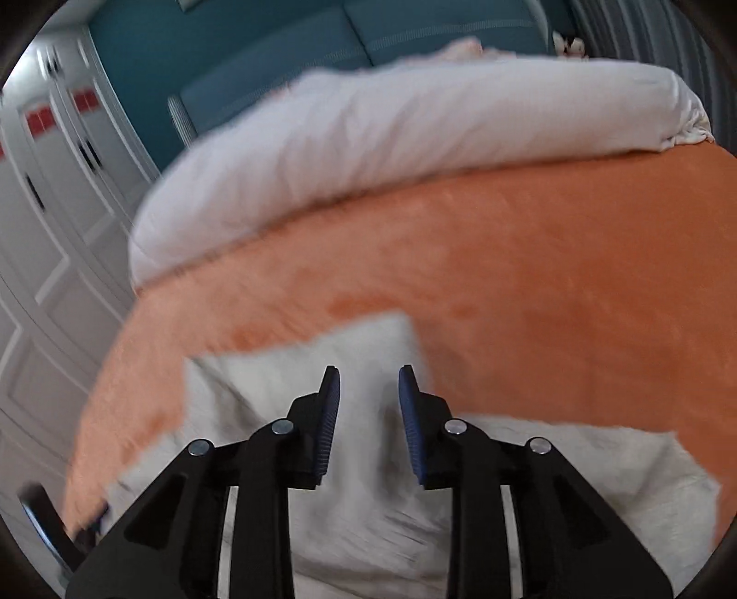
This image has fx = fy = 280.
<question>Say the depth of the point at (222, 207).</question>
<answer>0.464 metres.</answer>
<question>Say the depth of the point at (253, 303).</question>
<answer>0.358 metres.</answer>
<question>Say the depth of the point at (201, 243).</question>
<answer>0.522 metres.</answer>
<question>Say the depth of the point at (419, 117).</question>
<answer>0.334 metres.</answer>
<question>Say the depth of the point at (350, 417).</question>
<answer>0.151 metres.</answer>
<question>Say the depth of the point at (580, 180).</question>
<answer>0.278 metres.</answer>
